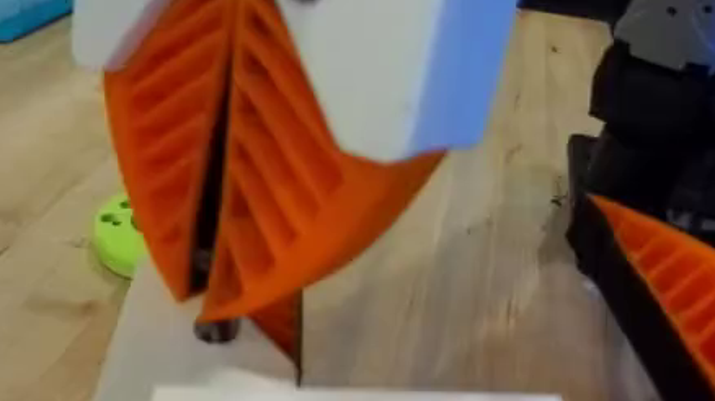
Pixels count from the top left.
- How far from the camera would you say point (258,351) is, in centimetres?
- 15.5 centimetres
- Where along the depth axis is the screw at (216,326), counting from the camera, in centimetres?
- 15.4 centimetres
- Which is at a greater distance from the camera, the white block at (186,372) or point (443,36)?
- the white block at (186,372)
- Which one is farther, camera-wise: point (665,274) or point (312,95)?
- point (665,274)
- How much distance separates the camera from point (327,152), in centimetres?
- 11.7 centimetres
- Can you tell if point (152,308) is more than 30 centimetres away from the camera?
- no
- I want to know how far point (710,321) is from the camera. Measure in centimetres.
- 15.5 centimetres
